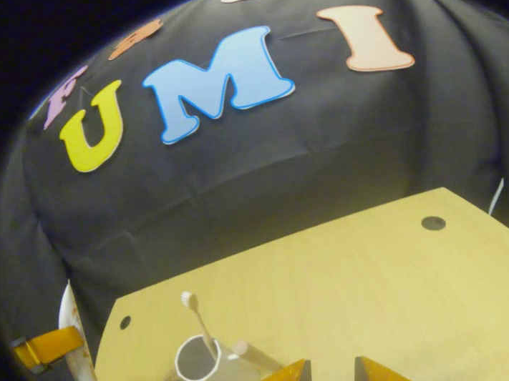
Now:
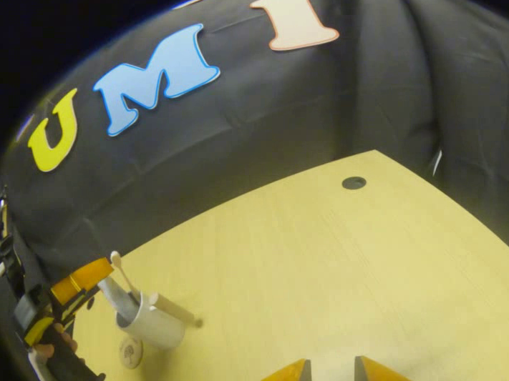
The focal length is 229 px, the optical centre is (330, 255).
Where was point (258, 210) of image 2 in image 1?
[337, 244]
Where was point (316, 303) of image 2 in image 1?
[425, 348]
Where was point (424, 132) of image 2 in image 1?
[488, 169]
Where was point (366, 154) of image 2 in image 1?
[437, 191]
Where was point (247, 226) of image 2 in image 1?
[329, 262]
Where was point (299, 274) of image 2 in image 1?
[403, 317]
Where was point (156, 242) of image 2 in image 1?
[211, 268]
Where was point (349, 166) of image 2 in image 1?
[424, 202]
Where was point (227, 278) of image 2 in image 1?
[315, 319]
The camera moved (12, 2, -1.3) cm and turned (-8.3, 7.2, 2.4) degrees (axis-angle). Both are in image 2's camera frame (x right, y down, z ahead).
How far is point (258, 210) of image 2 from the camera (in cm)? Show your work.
In image 1: (337, 244)
Lens distortion: too large to triangulate
Depth ≈ 50.8 cm
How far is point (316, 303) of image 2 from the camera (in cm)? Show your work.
In image 1: (425, 348)
Lens distortion: too large to triangulate
Depth ≈ 31.7 cm
